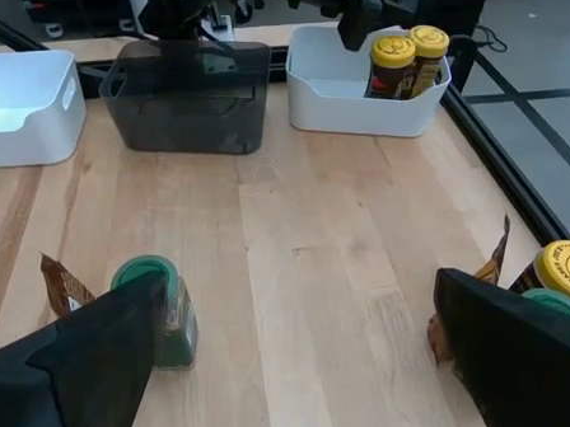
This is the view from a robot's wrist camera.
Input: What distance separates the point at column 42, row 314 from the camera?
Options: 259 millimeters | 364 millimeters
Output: 364 millimeters
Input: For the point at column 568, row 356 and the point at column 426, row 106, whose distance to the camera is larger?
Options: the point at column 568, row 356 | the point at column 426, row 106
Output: the point at column 426, row 106
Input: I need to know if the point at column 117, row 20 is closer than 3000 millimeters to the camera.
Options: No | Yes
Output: Yes
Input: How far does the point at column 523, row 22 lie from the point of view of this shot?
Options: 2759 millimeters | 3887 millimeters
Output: 2759 millimeters
